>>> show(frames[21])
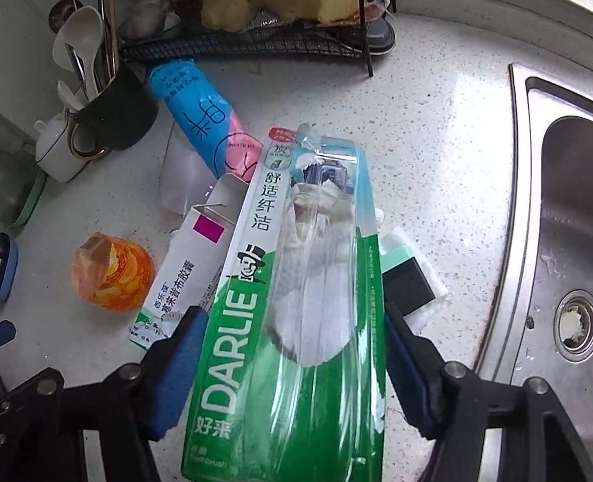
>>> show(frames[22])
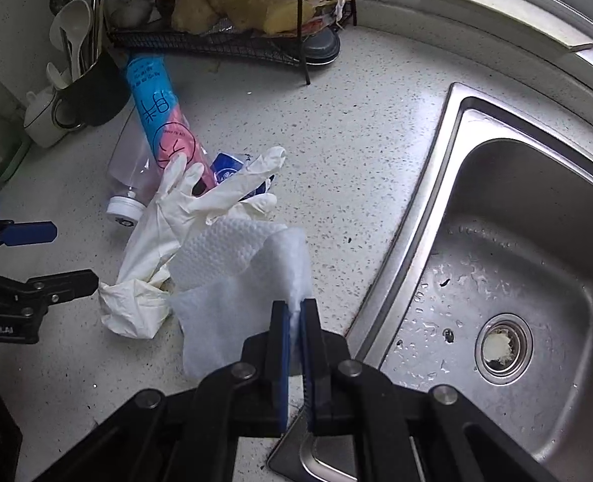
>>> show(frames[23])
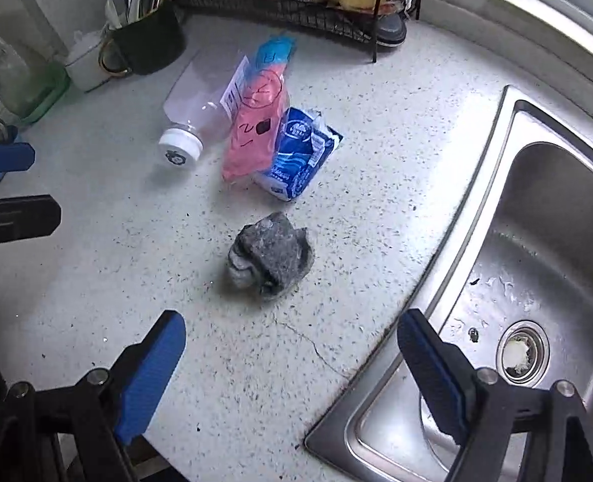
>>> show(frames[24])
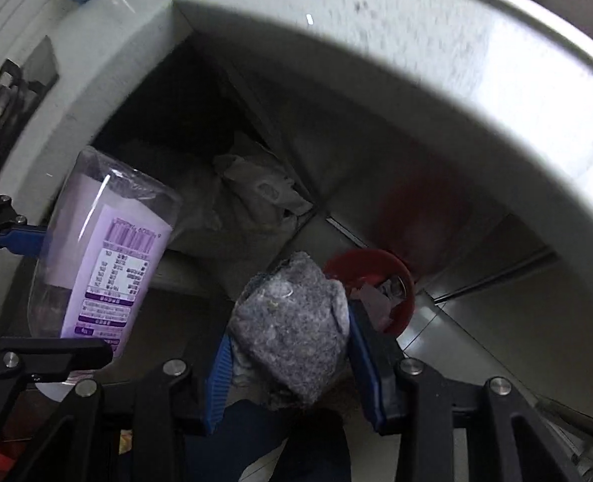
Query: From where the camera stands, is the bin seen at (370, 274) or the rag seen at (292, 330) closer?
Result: The rag
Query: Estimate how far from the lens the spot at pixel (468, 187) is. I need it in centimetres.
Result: 19.8 cm
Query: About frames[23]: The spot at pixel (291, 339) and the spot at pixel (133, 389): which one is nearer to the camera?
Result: The spot at pixel (133, 389)
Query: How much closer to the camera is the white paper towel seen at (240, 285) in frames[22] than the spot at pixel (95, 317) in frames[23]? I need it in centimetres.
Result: 7.7 cm
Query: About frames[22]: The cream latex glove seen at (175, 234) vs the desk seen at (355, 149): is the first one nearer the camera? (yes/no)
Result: Yes
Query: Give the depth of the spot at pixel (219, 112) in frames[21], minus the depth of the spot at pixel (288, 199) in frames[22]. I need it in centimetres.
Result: -6.8 cm
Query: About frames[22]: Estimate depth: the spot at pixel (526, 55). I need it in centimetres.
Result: 24.7 cm
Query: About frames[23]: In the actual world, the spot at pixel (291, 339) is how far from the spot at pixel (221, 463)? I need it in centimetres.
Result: 11.2 cm
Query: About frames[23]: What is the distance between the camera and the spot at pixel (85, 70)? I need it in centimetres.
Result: 31.7 cm
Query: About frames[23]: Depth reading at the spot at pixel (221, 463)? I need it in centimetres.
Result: 17.4 cm
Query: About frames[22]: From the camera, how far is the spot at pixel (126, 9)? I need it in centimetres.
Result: 32.1 cm
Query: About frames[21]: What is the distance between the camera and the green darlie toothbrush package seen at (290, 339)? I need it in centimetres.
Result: 10.3 cm
